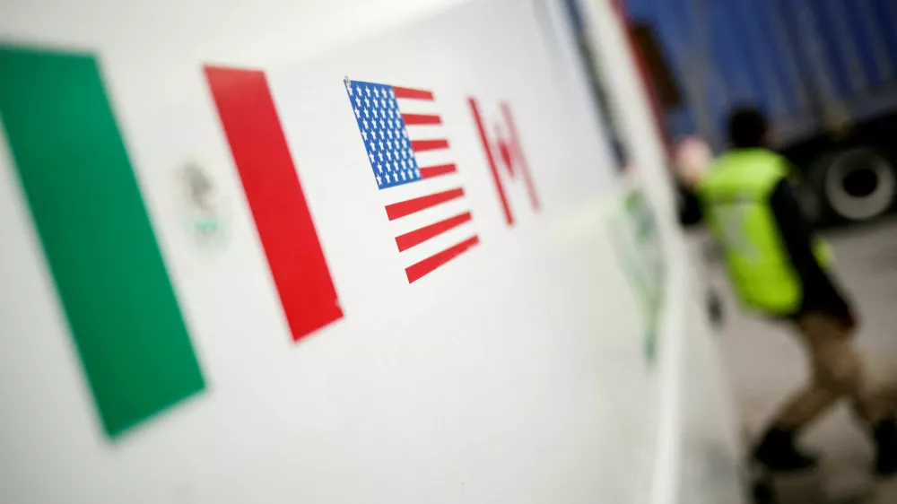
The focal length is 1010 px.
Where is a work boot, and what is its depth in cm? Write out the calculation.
Position in the image: (782, 453)
Edges: (759, 443), (814, 466)
Apparent span = √((814 − 759)² + (466 − 443)²) = 60 px
True span ≈ 22.9 cm
Distance from the camera = focal length × true span / apparent span = 1010 × 22.9 / 60 = 385.5 cm
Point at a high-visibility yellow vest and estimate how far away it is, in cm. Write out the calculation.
Position in the image: (753, 230)
Edges: (730, 152), (779, 314)
Apparent span = √((779 − 730)² + (314 − 152)²) = 169 px
True span ≈ 60.2 cm
Distance from the camera = focal length × true span / apparent span = 1010 × 60.2 / 169 = 359.8 cm
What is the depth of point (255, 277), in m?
1.311
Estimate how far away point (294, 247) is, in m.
1.372
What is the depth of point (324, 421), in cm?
134.1
